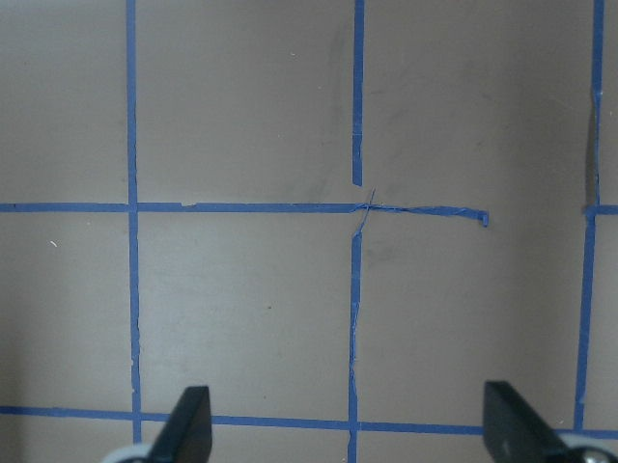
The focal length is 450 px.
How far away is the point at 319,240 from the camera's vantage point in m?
0.477

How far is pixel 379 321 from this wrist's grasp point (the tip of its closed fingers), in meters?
0.326

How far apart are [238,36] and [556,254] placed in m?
0.399

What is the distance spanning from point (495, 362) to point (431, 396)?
78mm

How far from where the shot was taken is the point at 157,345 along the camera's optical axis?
50.0 centimetres

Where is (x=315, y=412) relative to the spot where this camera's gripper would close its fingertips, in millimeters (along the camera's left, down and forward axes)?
(7, 140, 332)

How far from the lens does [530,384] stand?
0.471 meters

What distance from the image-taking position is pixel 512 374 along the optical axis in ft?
1.549

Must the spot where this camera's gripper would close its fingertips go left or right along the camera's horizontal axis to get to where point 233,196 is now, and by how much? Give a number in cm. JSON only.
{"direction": "left", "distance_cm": 9.5}

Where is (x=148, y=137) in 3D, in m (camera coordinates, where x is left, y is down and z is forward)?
(0.174, -0.103, 0.482)

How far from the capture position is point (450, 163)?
46.0cm

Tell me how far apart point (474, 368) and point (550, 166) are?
22.4 centimetres

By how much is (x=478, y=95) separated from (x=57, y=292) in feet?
1.647

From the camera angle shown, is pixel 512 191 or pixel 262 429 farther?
pixel 262 429

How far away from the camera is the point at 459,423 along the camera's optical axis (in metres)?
0.481

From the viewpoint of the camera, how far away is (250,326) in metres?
0.490

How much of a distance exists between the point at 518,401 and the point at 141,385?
46.9 cm

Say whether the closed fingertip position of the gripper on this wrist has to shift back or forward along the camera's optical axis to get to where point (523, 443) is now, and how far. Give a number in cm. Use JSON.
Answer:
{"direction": "back", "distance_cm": 4.3}

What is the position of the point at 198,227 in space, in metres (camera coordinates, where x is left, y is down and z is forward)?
(0.121, -0.006, 0.486)

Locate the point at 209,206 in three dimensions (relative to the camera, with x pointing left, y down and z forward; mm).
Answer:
(109, -28, 483)

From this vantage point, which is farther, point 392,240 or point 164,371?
point 164,371

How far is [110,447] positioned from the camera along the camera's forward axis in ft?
1.688

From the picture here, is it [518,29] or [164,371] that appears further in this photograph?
[164,371]

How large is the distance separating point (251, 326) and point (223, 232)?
4.20 inches

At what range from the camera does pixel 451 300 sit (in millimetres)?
471
